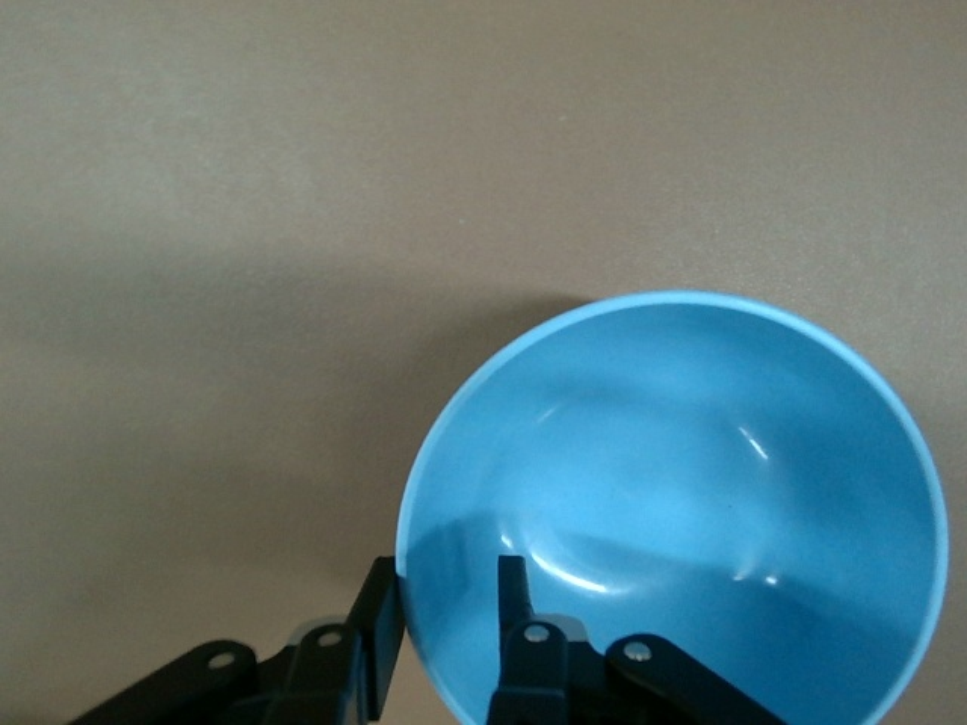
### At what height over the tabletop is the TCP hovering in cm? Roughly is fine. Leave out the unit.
3

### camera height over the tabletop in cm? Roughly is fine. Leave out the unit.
19

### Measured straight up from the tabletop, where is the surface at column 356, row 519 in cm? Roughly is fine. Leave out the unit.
0

